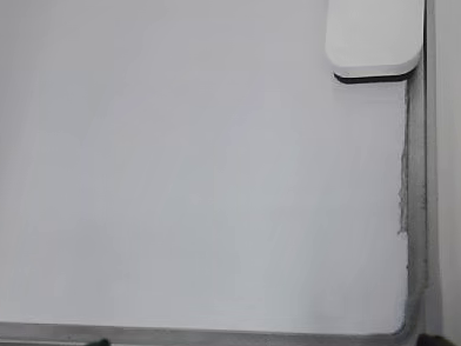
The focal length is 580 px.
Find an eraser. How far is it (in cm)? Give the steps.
Pixel: (372, 37)
Edge pixels: (326, 39), (423, 39)
Span in the image = 423 − 326 = 97 px
Real span ≈ 6.2 cm
Distance = focal length × real span / span in the image = 580 × 6.2 / 97 = 37.1 cm
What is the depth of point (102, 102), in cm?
43.3
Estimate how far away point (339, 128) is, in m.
0.381
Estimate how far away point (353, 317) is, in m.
0.337
